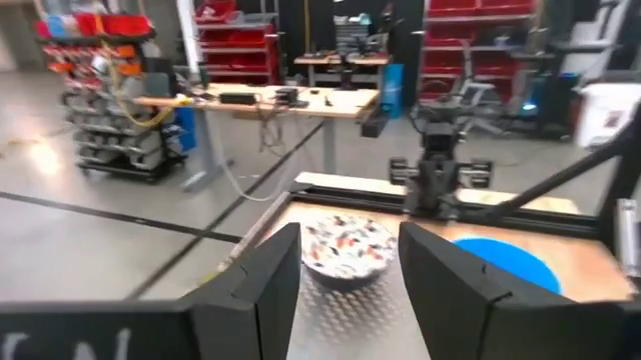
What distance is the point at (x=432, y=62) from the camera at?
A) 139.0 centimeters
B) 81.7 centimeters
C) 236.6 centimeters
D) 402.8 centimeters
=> D)
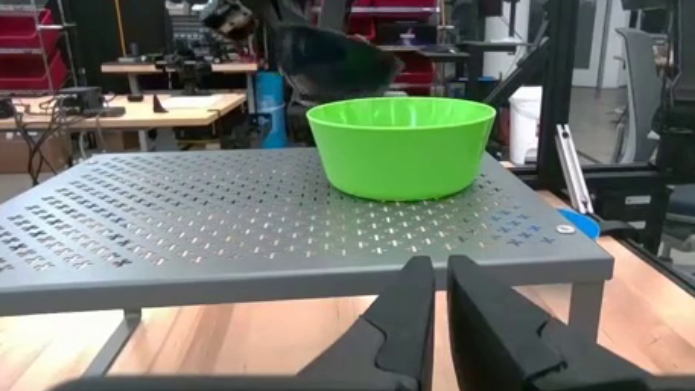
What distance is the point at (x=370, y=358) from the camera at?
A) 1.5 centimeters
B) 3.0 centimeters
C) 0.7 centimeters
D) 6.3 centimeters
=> D)
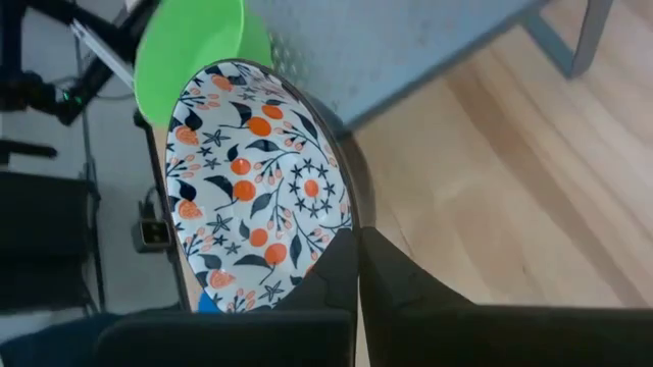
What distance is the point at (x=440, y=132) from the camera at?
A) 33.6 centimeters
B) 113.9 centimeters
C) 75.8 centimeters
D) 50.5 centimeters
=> A)
